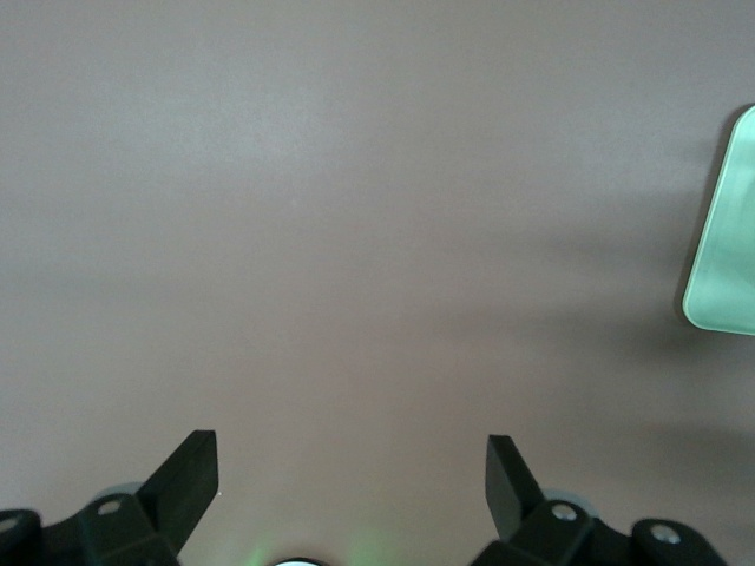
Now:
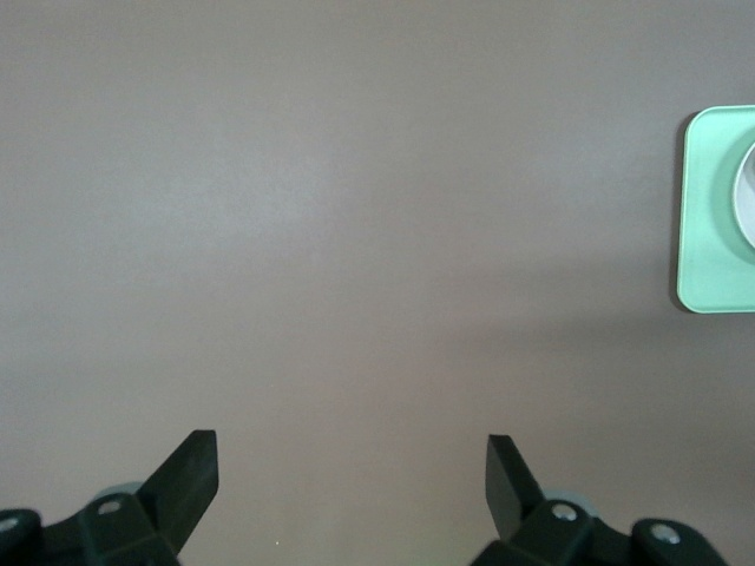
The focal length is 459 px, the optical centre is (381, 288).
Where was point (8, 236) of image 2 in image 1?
out of view
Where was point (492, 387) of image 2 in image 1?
[466, 371]
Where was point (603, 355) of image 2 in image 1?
[589, 356]
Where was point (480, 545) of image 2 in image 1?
[427, 524]
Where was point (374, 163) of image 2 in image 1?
[376, 105]
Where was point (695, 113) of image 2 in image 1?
[749, 105]
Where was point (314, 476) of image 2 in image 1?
[266, 434]
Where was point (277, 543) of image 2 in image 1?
[221, 493]
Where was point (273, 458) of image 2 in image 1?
[225, 409]
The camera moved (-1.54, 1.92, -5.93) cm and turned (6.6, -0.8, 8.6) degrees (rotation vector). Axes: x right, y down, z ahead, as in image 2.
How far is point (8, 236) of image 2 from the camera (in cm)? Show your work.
In image 1: out of view, so can't triangulate
Depth by eye ≈ 63.7 cm
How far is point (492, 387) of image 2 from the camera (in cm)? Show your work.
In image 1: (466, 371)
Lens distortion: small
With the camera's turn undone = (466, 371) rotated by (-6.6, 0.8, -8.6) degrees = (491, 412)
Shift in y = 412 - 387 = 25 px
Pixels from centre = 412 - 288 = 124 px
Depth = (focal length × move down - pixels from centre × move ahead) / shift = (459 × 1.92 - 124 × (-5.93)) / 25 = (881.28 - (-735.32)) / 25 = 1616.6 / 25 = 64.7 cm
